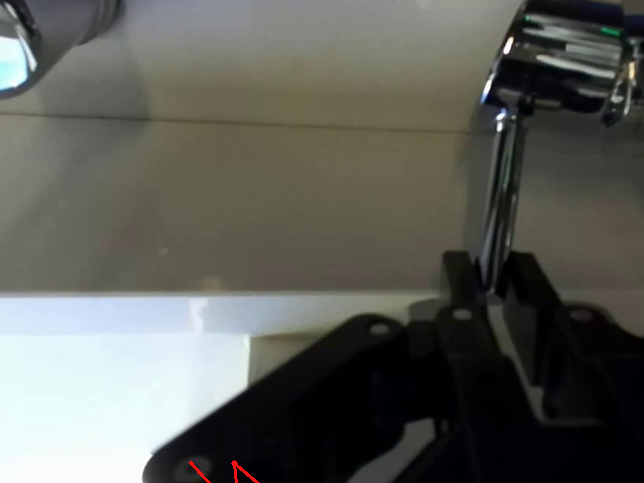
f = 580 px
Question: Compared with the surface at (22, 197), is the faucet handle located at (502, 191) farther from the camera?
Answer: No

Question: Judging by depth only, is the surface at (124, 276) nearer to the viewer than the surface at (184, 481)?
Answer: No

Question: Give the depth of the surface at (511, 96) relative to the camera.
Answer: 16.7 cm or so.

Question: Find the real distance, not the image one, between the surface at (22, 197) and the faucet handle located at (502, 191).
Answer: Best guess: 16.5 cm.

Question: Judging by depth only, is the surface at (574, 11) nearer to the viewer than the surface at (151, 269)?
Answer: Yes

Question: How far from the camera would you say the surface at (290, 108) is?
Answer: About 25.0 cm.

